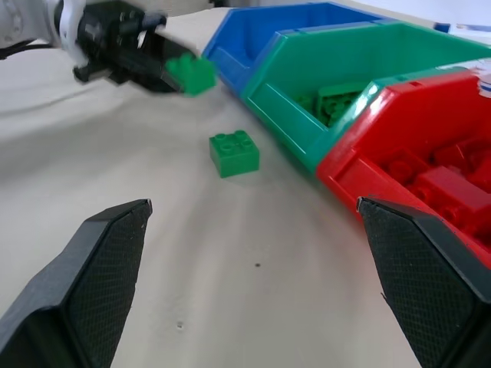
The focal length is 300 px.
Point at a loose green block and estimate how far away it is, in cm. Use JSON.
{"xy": [234, 153], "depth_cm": 23.2}
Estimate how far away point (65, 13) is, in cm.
23.8
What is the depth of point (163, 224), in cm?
20.5
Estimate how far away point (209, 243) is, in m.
0.193
